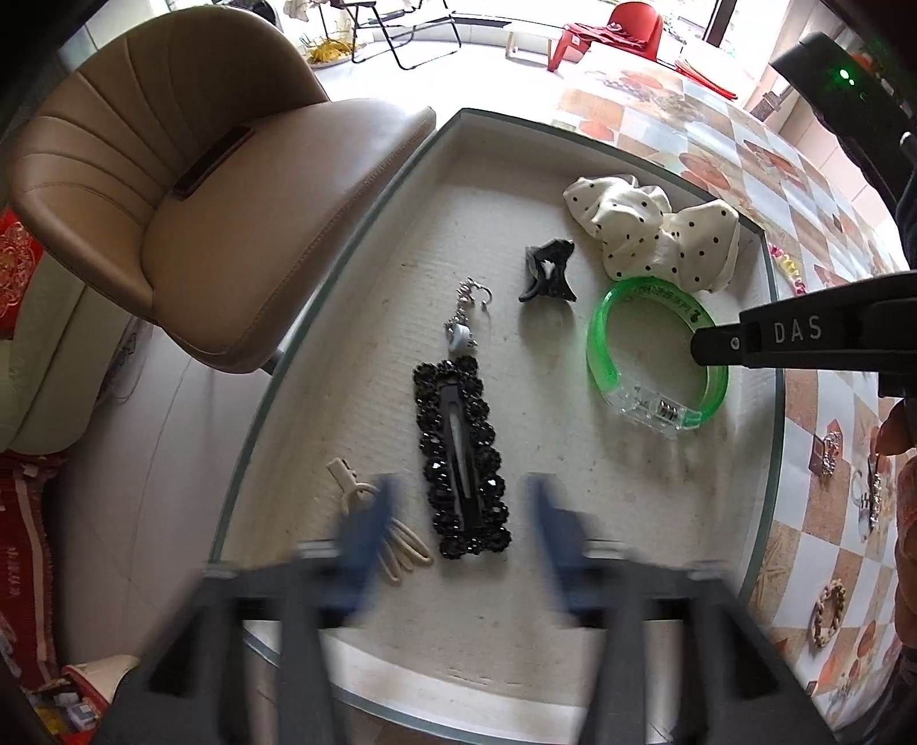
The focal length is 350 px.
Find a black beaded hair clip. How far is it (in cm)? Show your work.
Pixel: (457, 435)
Edge pixels: (445, 359), (476, 554)
Size in the image = √((476 - 445)² + (554 - 359)²) = 197 px
Real size ≈ 8.0 cm
Distance from the camera = focal length · real size / size in the image = 350 · 8.0 / 197 = 14.2 cm
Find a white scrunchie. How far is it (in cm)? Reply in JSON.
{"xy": [689, 247], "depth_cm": 12.7}
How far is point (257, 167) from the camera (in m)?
0.37
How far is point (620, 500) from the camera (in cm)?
13.5
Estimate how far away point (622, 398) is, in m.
0.14
